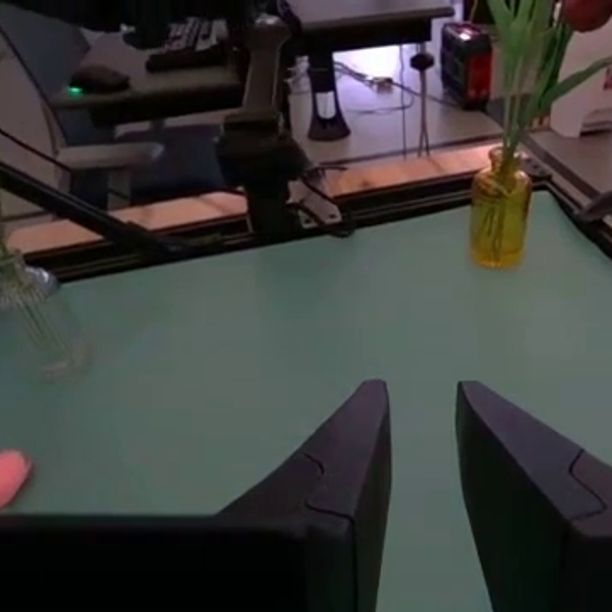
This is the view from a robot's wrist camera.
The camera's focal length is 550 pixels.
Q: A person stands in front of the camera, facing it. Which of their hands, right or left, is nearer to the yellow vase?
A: left
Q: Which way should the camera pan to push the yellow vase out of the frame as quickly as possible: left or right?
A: left
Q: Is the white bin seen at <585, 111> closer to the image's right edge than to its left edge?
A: yes
